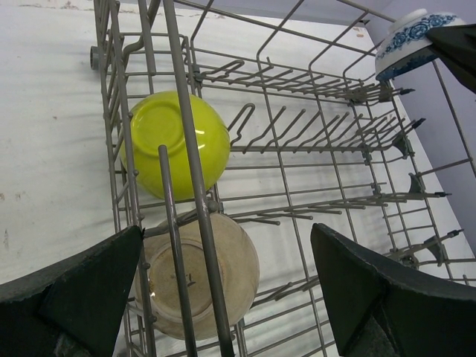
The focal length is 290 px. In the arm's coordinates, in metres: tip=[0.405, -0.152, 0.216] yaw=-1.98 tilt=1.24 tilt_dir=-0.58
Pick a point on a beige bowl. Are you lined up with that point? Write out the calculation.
Beige bowl: pixel (201, 275)
Spot straight below the gripper: (182, 246)
Error right in the picture ≈ 0.014 m
Error up in the picture ≈ -0.019 m
Picture right, in the arm's axes = (cos(yaw), sin(yaw)) = (cos(-1.98), sin(-1.98)) = (-0.398, -0.917)
Picture up, in the arm's axes = (-sin(yaw), cos(yaw)) = (0.917, -0.398)
Move = error right × picture right + error up × picture up = 0.014 × (-0.398, -0.917) + (-0.019) × (0.917, -0.398) = (-0.023, -0.005) m
New position = tip + move = (0.405, -0.152) + (-0.023, -0.005) = (0.382, -0.157) m
Length of the move = √((-0.023)² + (-0.005)²) = 0.024 m
Lined up (within 0.02 m)? 0.024 ≥ 0.02, so no
